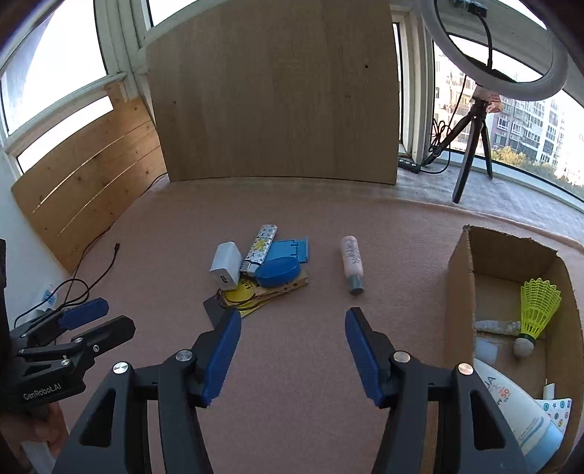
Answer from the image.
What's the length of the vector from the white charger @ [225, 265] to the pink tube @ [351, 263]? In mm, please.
135 mm.
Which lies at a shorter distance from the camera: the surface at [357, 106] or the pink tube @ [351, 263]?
The pink tube @ [351, 263].
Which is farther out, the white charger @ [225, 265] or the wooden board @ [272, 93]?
The wooden board.
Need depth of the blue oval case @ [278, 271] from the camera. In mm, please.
237 mm.
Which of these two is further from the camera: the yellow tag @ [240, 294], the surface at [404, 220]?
The surface at [404, 220].
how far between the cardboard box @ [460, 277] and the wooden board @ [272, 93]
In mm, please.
396 mm.
